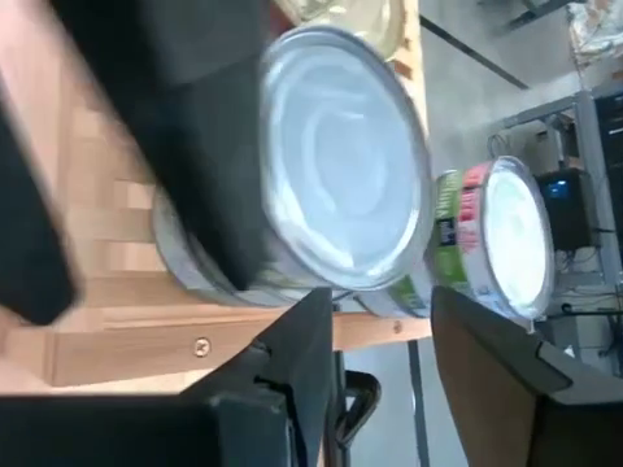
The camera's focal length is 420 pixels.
Seen from the gripper's frame, the fingertips reach the lid seen at (347, 180) by moving 0.8 centimetres left, 2.1 centimetres up and 4.7 centimetres forward.
For the fingertips to be even with the can seen at (493, 244), the arm must advance 9.0 centimetres.
The left/right displacement of the can seen at (493, 244) relative to the tool tip is 6.3 centimetres right.
